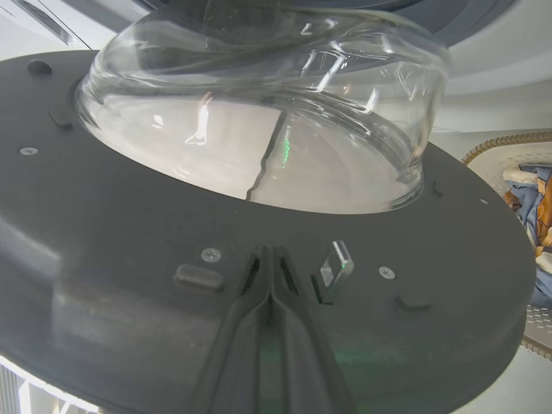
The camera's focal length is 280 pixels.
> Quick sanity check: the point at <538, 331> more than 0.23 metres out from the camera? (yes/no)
Yes.
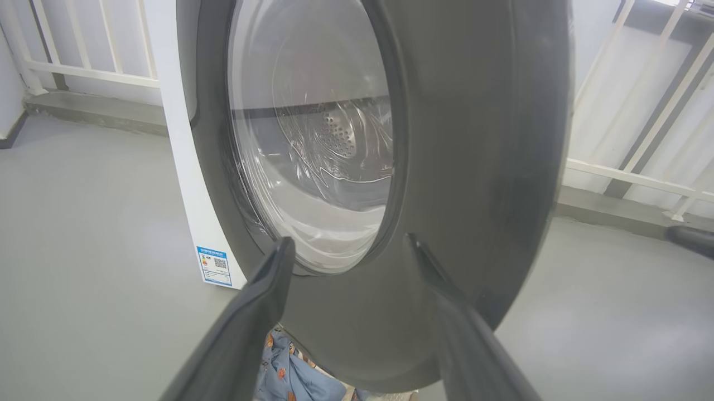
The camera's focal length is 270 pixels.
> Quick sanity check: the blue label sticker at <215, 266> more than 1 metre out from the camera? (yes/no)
No.
